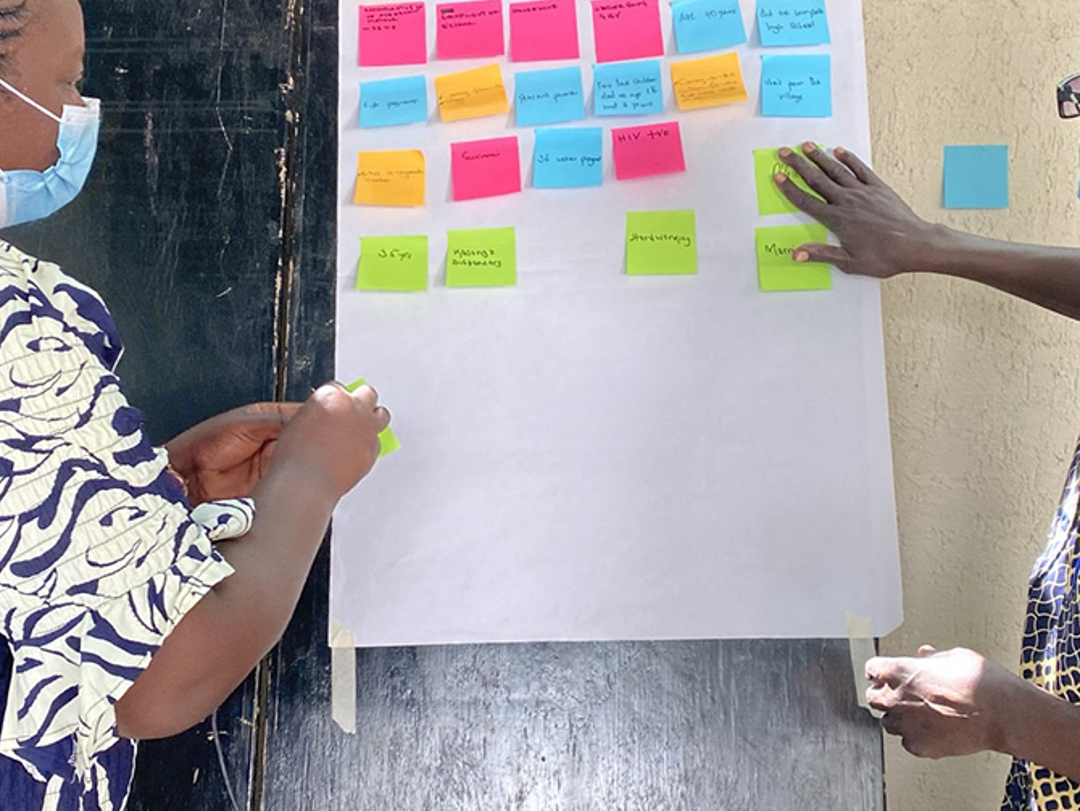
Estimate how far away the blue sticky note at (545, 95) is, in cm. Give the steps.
Opposite edges: (514, 95), (583, 95)
Physical size: about 9.7 cm
Size in the image = 583 - 514 = 69 px
Focal length: about 1410 px
Depth = focal length * physical size / size in the image = 1410 * 9.7 / 69 = 198.2 cm
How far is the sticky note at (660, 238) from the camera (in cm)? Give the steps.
Opposite edges: (624, 242), (696, 242)
Physical size: about 9.8 cm
Size in the image = 696 - 624 = 72 px
Depth = focal length * physical size / size in the image = 1410 * 9.8 / 72 = 191.9 cm
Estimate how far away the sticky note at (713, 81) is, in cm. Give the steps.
Opposite edges: (672, 87), (742, 76)
Physical size: about 9.8 cm
Size in the image = sqrt((742 - 672)^2 + (87 - 76)^2) = 71 px
Depth = focal length * physical size / size in the image = 1410 * 9.8 / 71 = 194.6 cm
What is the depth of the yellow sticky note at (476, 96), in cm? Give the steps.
Opposite edges: (435, 97), (505, 87)
Physical size: about 10.0 cm
Size in the image = sqrt((505 - 435)^2 + (97 - 87)^2) = 71 px
Depth = focal length * physical size / size in the image = 1410 * 10.0 / 71 = 198.6 cm
